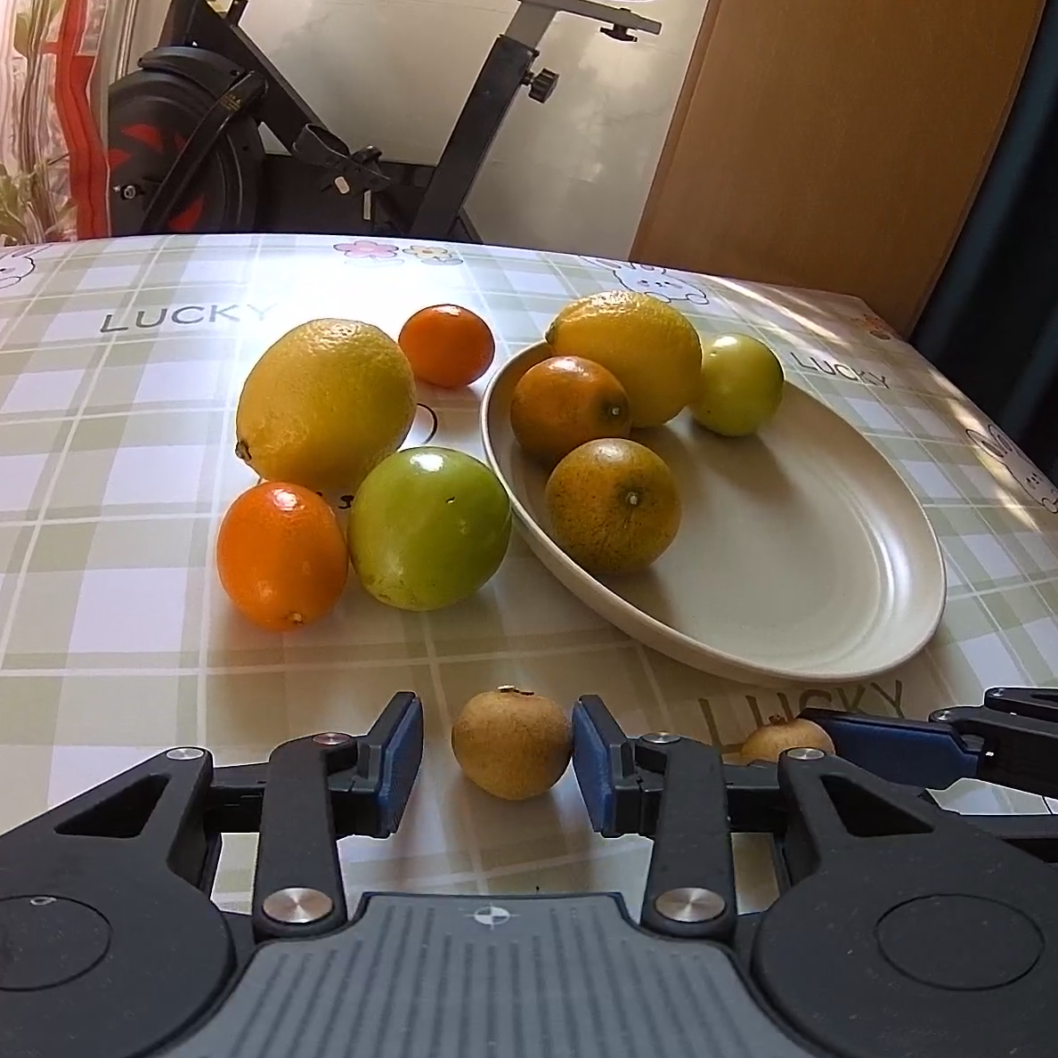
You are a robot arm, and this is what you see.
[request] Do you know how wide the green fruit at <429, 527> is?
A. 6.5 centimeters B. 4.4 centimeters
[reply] B.
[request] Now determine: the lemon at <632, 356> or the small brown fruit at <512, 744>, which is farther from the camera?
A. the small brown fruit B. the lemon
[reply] B.
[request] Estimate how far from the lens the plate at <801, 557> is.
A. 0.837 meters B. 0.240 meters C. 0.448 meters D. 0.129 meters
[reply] B.
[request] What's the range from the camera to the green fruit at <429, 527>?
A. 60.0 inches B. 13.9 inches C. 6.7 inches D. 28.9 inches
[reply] C.
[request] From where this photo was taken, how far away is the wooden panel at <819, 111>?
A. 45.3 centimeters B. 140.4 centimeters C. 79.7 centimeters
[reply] A.
